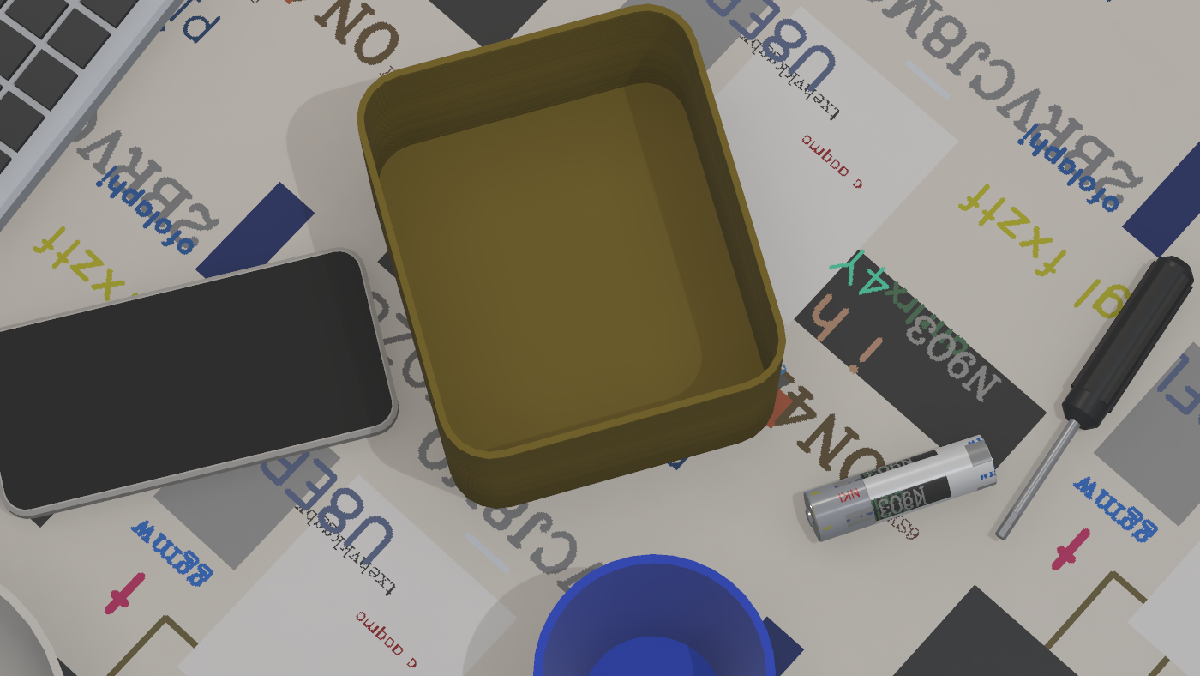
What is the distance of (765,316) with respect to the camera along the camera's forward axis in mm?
1301

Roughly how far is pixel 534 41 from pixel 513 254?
3.73 inches

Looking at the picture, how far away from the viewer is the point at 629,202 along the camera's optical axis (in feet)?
4.492

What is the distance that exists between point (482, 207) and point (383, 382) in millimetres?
73

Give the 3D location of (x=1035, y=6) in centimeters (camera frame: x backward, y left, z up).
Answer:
(-138.9, -15.7, 11.9)

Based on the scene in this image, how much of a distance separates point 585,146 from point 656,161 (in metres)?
0.026

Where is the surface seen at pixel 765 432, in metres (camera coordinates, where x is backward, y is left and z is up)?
(-1.352, -0.058, -0.033)

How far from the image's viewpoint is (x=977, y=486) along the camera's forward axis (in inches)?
52.54

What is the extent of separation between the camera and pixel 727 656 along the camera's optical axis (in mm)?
1304

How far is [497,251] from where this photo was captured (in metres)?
1.365

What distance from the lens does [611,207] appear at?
136.9 centimetres

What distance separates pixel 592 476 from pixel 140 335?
16.7 centimetres

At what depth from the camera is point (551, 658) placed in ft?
4.157

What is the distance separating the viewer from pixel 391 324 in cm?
136.2
